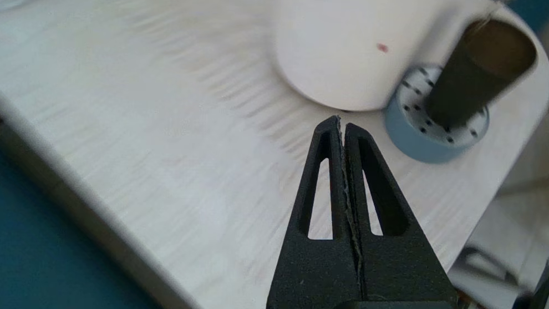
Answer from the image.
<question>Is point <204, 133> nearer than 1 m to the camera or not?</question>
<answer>Yep.</answer>
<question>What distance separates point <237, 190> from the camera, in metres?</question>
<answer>~0.437 m.</answer>
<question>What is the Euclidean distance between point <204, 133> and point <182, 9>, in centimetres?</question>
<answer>~22.7 cm.</answer>
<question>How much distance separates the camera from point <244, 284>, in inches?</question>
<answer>~15.4 in.</answer>
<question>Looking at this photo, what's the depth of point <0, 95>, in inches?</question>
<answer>~19.2 in.</answer>
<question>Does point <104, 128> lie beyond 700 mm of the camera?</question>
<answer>Nope.</answer>
